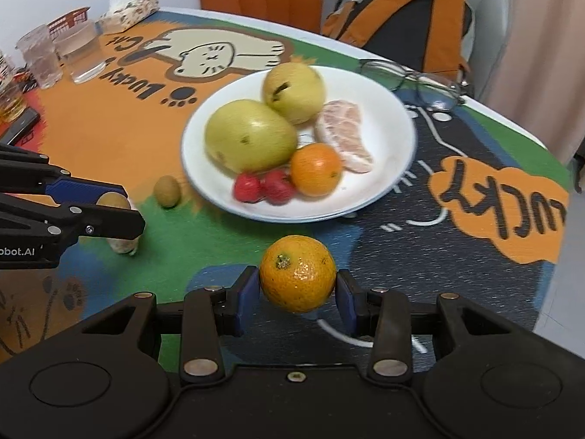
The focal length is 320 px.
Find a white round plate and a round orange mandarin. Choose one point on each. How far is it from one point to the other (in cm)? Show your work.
White round plate: pixel (391, 153), depth ≈ 26.8 cm
Round orange mandarin: pixel (297, 274), depth ≈ 13.1 cm
Gap in the image plane ≈ 10.6 cm
Depth gap = 26.8 − 13.1 = 13.7 cm
Total distance = √(gap in the image plane² + depth gap²) = √(10.6² + 13.7²) = 17.3 cm
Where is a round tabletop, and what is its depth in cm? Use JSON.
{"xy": [84, 118], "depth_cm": 39.2}
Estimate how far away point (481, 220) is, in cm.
24.8
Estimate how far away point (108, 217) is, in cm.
16.0
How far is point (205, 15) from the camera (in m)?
0.608
